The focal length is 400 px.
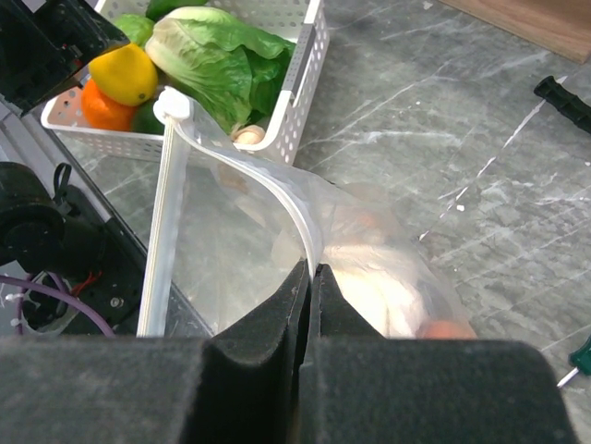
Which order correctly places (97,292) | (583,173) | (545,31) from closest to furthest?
(583,173)
(545,31)
(97,292)

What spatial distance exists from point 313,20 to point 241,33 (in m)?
0.073

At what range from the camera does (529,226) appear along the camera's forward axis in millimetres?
346

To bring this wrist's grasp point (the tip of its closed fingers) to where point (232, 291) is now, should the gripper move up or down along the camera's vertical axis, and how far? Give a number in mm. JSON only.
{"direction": "down", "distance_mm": 56}

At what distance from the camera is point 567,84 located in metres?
0.376

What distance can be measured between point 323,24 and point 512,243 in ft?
1.015

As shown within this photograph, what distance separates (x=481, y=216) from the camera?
36.2 centimetres

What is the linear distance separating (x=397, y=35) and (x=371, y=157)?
16.0 centimetres

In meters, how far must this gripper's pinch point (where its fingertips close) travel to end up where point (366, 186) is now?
0.274

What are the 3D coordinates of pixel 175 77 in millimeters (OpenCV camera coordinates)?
(-129, -157, 444)

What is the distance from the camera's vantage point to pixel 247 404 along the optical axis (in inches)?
1.90

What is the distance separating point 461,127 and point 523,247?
13.6 cm

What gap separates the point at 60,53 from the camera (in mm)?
313

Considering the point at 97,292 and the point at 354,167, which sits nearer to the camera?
the point at 354,167

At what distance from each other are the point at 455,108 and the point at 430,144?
0.160ft

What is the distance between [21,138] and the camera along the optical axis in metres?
0.600

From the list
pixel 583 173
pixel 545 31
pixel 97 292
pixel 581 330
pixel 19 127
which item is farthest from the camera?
pixel 19 127

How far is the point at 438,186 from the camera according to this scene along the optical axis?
0.385 metres

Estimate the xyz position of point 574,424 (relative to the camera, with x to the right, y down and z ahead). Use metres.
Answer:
(0.215, 0.156, 0.289)

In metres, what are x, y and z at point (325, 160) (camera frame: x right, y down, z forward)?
(0.033, -0.067, 0.435)

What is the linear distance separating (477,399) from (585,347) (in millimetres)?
349

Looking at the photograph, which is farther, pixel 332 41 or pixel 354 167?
pixel 332 41

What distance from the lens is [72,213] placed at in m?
0.508

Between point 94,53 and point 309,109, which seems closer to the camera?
point 94,53

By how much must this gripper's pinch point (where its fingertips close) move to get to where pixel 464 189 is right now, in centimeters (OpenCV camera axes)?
(15.8, -5.0, 22.7)

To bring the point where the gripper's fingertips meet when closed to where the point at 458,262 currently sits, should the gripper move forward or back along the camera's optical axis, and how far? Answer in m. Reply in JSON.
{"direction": "forward", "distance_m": 0.207}

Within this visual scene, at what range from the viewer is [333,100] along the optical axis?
457mm
